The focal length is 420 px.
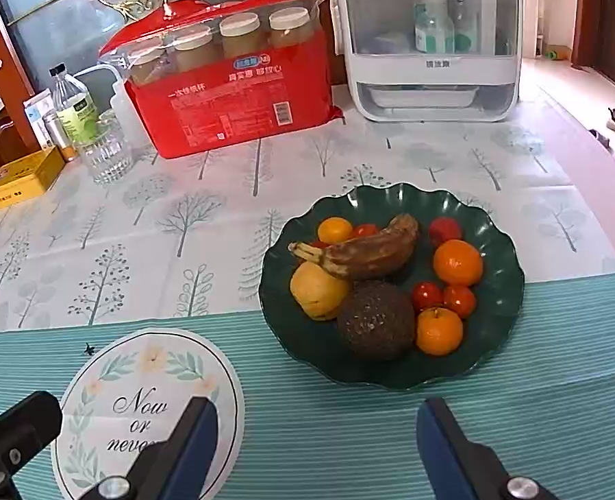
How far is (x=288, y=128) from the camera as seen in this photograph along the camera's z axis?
0.624m

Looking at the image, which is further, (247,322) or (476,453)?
(247,322)

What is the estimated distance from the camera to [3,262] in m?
0.550

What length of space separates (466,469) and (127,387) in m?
0.352

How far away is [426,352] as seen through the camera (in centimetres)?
31.2

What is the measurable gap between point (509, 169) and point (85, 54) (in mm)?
789

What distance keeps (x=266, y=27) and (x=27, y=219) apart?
0.514 m

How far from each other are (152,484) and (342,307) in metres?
0.251

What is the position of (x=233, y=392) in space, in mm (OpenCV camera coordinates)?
(-63, 120, 336)

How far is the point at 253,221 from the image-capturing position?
492 millimetres

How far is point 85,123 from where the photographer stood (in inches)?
26.95

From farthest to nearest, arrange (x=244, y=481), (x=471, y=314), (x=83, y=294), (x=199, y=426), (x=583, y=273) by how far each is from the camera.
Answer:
(x=83, y=294), (x=583, y=273), (x=471, y=314), (x=244, y=481), (x=199, y=426)

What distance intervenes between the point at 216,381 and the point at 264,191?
0.265 m

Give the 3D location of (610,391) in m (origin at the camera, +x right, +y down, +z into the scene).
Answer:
(0.255, 0.111, 0.269)

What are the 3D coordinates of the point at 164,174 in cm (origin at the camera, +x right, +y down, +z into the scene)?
(-22.0, -11.9, 61.4)

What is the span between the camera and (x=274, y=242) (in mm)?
419

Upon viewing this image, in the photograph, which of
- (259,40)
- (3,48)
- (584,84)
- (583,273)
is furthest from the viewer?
(584,84)

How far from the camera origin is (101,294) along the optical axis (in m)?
0.451

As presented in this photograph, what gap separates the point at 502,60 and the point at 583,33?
2859 mm

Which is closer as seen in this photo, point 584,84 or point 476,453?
point 476,453

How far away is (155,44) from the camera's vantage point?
1.672ft

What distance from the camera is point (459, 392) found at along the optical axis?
30.2 cm

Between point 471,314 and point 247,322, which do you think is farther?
point 247,322
